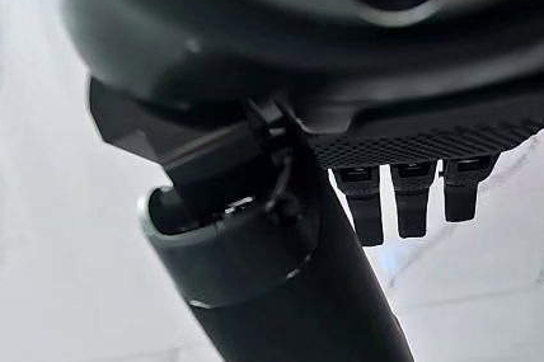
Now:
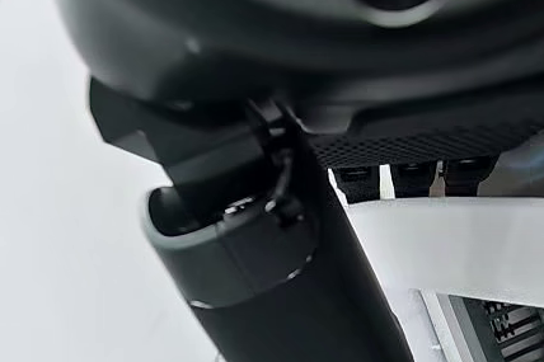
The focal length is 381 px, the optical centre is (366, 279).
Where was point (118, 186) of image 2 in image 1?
hidden
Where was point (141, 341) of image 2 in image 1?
hidden
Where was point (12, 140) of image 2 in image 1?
hidden
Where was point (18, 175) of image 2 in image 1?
hidden
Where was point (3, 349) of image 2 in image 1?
hidden
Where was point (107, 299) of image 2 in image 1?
hidden
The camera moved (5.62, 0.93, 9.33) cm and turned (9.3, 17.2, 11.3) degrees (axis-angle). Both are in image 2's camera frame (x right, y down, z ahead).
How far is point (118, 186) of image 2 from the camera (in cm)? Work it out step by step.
Match in image 1: hidden, so can't triangulate
Estimated depth ≈ 44.5 cm
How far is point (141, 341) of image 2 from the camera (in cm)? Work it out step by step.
Match in image 1: hidden, so can't triangulate
Estimated depth ≈ 44.7 cm
